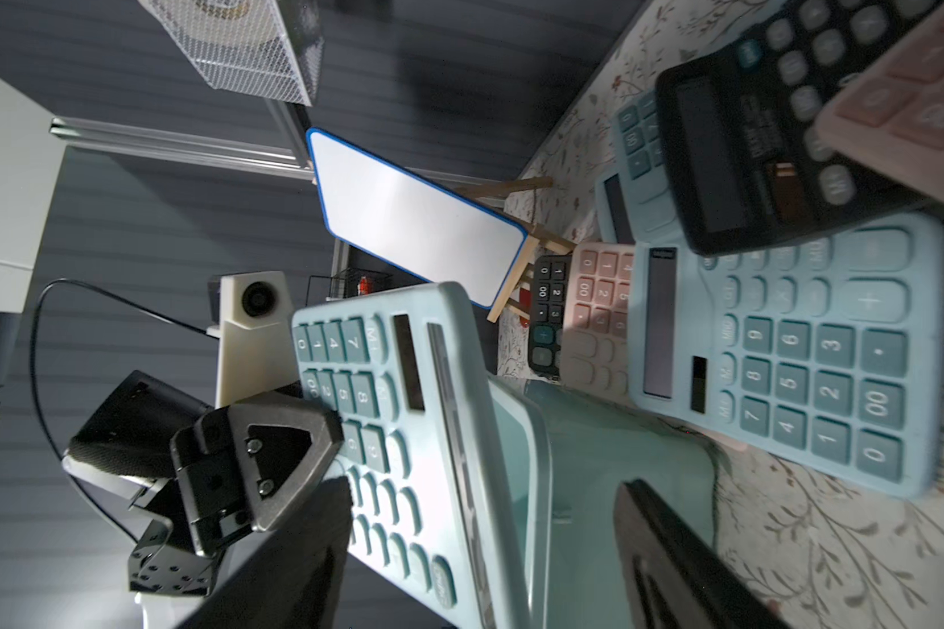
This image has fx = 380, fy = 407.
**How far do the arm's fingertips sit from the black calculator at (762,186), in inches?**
7.5 inches in a straight line.

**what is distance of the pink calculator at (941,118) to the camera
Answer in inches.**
It's 4.7 inches away.

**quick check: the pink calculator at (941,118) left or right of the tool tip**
Right, judging by the image.

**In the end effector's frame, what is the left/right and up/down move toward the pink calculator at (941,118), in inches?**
Move 5.5 inches right and 3.0 inches up.

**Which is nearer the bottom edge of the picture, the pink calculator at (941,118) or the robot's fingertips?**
The robot's fingertips are nearer the bottom of the picture than the pink calculator at (941,118).

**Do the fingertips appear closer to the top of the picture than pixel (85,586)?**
Yes.

